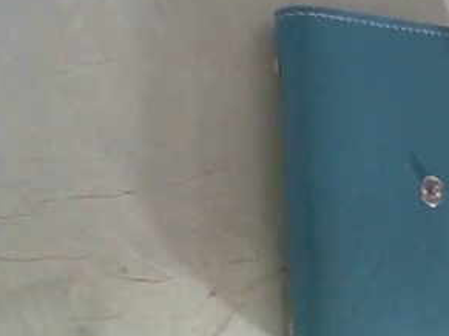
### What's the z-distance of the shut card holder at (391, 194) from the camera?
17.2 centimetres.

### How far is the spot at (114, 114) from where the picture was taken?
16.0 centimetres.

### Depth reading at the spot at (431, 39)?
18.2 centimetres.

